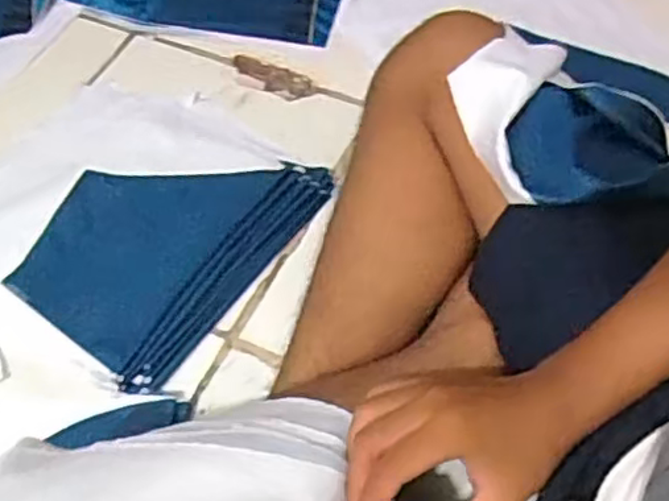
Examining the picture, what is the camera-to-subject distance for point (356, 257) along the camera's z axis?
0.578 metres

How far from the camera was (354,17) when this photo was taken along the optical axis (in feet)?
2.996

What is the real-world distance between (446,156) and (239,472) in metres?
0.279

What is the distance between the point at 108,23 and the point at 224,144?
259 mm

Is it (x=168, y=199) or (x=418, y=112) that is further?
(x=168, y=199)

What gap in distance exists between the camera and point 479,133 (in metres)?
0.565

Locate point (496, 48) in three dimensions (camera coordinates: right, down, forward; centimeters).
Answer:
(11.8, -14.8, 59.0)

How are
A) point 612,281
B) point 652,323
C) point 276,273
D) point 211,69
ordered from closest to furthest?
point 652,323, point 612,281, point 276,273, point 211,69

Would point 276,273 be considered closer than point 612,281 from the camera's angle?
No

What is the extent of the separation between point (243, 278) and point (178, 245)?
68 mm

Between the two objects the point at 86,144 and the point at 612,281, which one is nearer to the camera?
the point at 612,281

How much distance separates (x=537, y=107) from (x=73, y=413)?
0.429m

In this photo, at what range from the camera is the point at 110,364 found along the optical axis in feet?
2.120

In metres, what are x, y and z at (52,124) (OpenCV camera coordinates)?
(-0.295, -0.132, 0.806)

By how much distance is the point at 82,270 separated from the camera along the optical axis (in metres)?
0.701

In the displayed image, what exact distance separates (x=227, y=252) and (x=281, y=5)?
354 millimetres

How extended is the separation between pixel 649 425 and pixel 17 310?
20.19 inches

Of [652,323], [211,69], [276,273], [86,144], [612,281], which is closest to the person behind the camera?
[652,323]

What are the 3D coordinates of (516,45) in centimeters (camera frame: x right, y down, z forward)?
(13.4, -15.2, 59.7)

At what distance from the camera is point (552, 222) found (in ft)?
1.785

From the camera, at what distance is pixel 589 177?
1.737 ft

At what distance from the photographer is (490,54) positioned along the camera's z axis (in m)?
0.583

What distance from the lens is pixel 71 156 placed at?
0.776 meters
